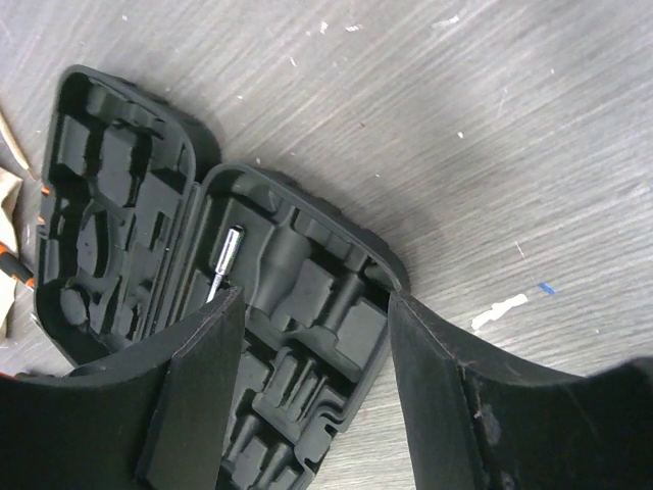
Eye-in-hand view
Question: If I jog the gripper right, will it be heading away from the orange-and-black screwdriver at x=16, y=275? Write 1 for yes and 0 for no.
Answer: 1

Question: Against the orange-and-black screwdriver at x=16, y=275, is the tool case at x=141, y=206 nearer to or farther from the camera? Reply closer or farther.
Answer: Closer.

Question: Which way must the tool case at x=141, y=206 move to reach the orange-and-black screwdriver at x=16, y=275, left or right?
Answer: Left.

